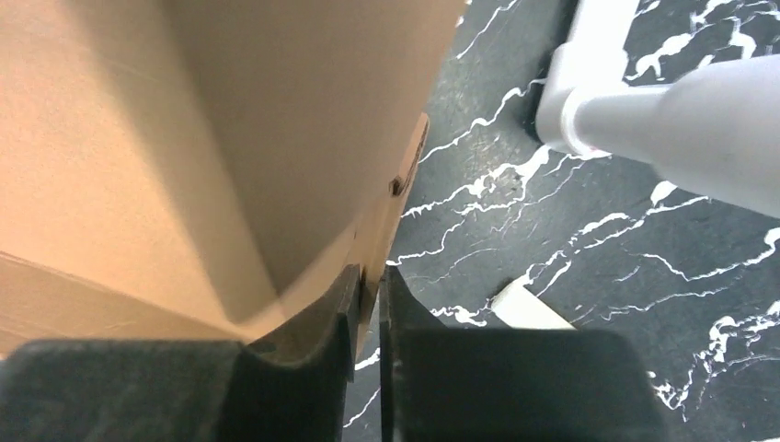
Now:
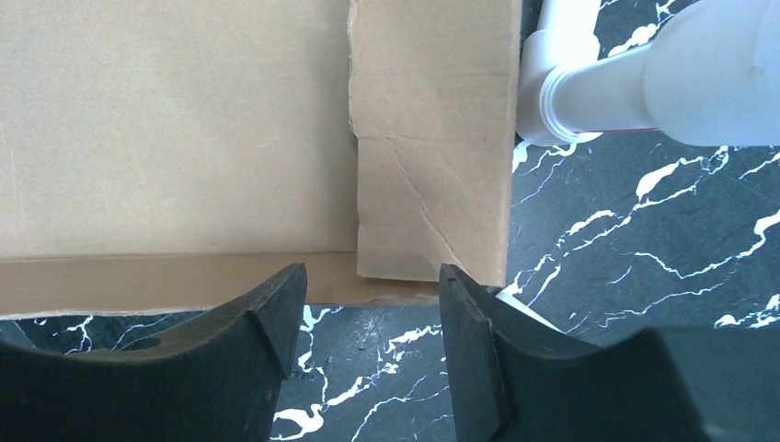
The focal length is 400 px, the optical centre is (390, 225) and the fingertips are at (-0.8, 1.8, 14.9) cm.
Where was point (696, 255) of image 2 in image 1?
[704, 260]
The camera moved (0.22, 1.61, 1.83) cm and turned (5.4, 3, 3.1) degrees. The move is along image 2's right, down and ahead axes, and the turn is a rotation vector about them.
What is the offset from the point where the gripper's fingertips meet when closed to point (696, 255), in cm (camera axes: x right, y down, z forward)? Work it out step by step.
Same point in image 1: (704, 260)
Lens distortion: small
With the camera's turn undone = (704, 260) rotated by (-5.4, -3, -3.1) degrees = (677, 280)
Disparity in y = 280 - 255 = 25 px
Pixels from centre = 280 - 225 = 55 px
Depth = (focal length · move down - pixels from centre · move ahead) / disparity = (400 · 1.61 - 55 · 1.83) / 25 = (644 - 100.65) / 25 = 543.35 / 25 = 21.7 cm
Right of the camera ≈ 16.8 cm
Down from the camera ≈ 1.7 cm
Offset = (right, down, depth) - fingertips = (16.8, 1.7, 21.7) - (-0.8, 1.8, 14.9) = (17.6, -0.1, 6.8) cm
Between the fingers? no
